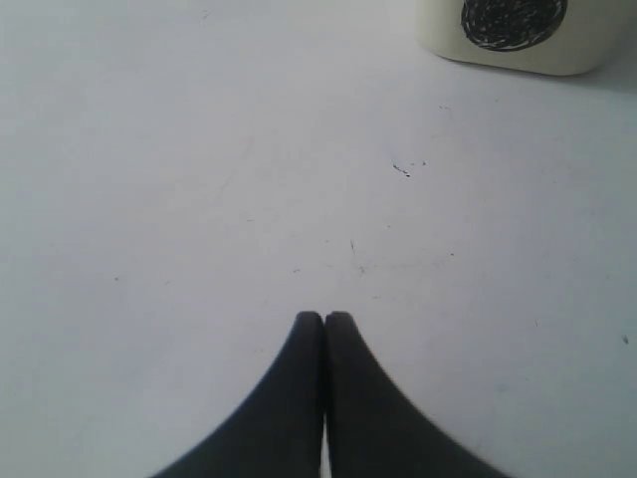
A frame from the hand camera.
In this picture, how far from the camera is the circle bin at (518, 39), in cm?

Looks like 36.0 cm.

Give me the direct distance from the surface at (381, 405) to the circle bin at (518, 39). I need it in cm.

Roughly 35.2 cm in a straight line.

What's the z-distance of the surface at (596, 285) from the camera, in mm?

It's roughly 256 mm from the lens.

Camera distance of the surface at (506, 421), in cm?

Close to 20.8 cm.

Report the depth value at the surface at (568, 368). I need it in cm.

Depth: 22.4 cm.

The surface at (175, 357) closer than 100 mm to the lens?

No

